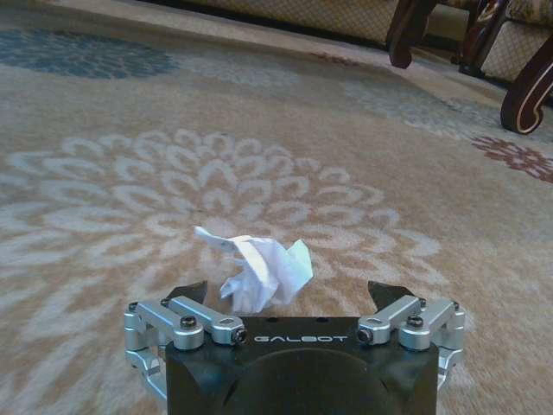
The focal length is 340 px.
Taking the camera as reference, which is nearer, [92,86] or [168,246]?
[168,246]

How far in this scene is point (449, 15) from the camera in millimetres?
2329

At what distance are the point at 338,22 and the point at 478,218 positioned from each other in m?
1.62

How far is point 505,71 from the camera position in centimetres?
148.9

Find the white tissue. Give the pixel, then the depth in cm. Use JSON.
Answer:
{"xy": [255, 272], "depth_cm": 22.4}

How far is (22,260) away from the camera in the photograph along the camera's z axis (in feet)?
0.78

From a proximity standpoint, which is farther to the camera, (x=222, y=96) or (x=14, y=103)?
(x=222, y=96)

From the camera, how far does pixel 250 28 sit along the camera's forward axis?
1539 millimetres

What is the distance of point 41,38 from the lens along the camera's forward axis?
2.380 feet

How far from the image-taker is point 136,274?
248 mm

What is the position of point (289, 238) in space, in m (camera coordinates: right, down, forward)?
(0.017, 0.027, 0.319)

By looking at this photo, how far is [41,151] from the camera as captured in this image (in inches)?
14.12

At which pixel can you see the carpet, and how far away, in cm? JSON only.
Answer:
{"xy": [130, 173], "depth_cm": 35.8}

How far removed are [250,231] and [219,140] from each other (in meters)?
0.20

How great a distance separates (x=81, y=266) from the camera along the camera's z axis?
244 mm

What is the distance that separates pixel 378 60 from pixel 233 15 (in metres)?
0.75

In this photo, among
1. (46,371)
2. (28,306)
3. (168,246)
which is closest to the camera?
(46,371)

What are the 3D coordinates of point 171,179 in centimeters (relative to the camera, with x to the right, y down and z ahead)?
(-10.7, -3.3, 36.4)

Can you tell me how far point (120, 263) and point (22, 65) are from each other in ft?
1.72
